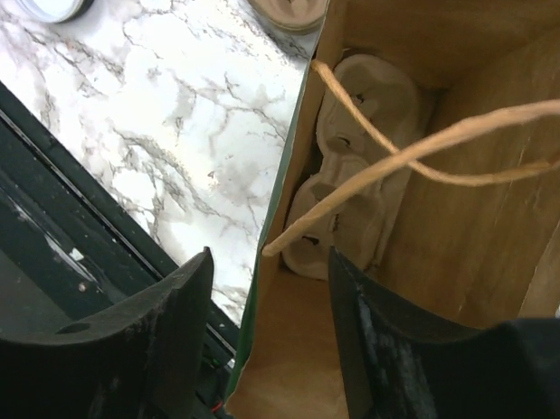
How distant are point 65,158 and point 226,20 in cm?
25.2

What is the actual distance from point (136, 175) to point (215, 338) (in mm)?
222

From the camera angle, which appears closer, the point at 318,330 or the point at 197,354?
the point at 197,354

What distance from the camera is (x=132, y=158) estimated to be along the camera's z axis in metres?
0.417

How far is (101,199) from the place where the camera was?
43.2cm

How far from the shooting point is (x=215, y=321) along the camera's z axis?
1.441ft

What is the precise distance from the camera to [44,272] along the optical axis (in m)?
0.449

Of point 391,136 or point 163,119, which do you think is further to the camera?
point 163,119

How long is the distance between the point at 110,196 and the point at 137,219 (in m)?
0.044

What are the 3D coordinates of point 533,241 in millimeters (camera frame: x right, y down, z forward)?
(114, 14, 156)

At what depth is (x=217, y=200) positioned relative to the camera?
413 mm

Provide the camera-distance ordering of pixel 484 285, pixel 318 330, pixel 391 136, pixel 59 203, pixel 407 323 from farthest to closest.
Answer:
pixel 59 203 → pixel 391 136 → pixel 318 330 → pixel 484 285 → pixel 407 323

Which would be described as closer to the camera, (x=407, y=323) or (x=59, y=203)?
(x=407, y=323)

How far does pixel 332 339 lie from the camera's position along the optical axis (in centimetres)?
22.5

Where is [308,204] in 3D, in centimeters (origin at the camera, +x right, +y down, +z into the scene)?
(2.9, -0.5, 35.2)

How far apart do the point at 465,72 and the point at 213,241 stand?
1.013ft

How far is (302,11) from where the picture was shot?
32.9 cm

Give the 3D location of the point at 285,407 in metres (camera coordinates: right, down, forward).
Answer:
(0.003, 0.093, 0.165)

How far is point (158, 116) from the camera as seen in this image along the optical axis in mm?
406

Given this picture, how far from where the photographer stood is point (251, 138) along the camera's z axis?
39.8cm

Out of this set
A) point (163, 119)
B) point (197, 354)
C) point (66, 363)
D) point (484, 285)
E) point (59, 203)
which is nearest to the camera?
point (66, 363)

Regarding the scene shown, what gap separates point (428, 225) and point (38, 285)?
1.539 feet

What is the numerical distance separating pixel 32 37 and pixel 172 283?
0.451 m
